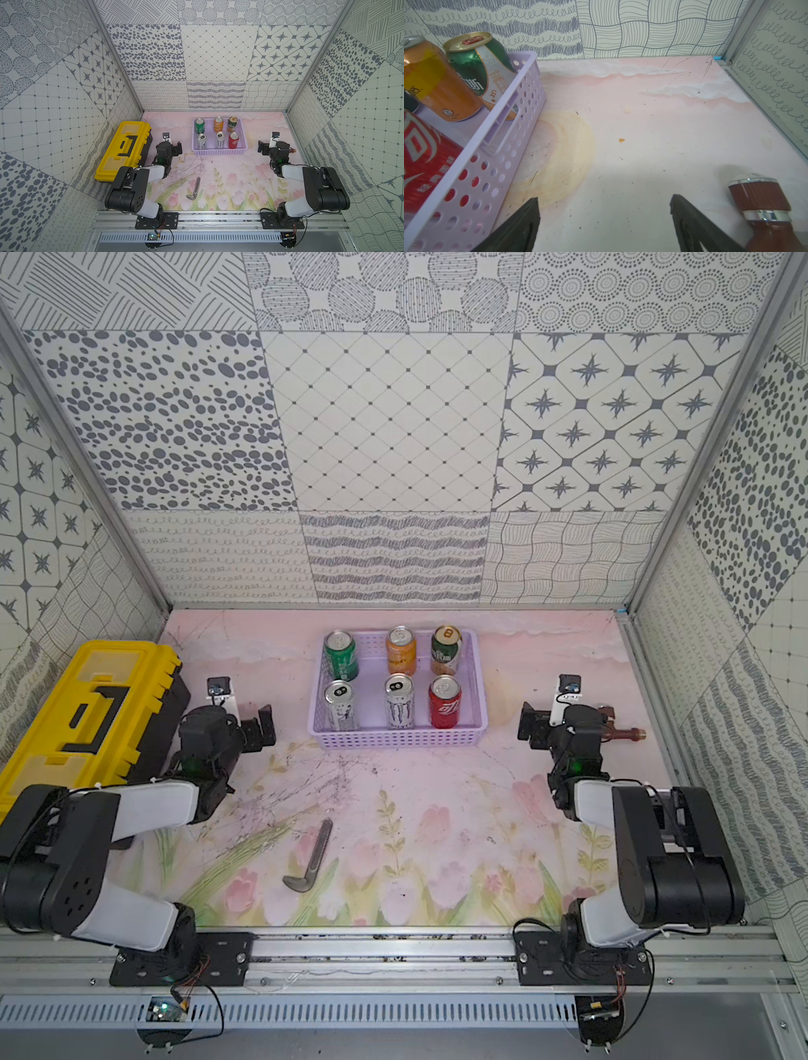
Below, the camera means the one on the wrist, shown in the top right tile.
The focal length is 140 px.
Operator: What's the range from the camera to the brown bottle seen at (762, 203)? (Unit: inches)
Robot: 5.0
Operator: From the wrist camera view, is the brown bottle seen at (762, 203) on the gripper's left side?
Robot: No
